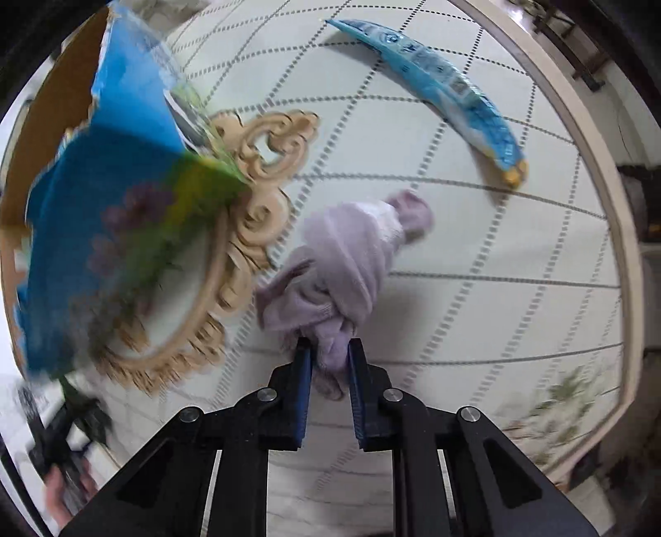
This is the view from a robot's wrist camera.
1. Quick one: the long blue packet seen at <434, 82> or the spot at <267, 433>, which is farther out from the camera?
I'd go with the long blue packet seen at <434, 82>.
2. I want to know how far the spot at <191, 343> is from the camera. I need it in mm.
Somewhere near 167mm.
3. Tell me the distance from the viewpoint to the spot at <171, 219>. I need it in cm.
Around 11.1cm.
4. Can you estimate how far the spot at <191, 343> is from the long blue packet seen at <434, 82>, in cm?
Around 24.6cm, point to point.
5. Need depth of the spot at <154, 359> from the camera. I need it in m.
The depth is 0.179m.
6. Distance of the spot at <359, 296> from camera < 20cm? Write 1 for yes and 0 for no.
1
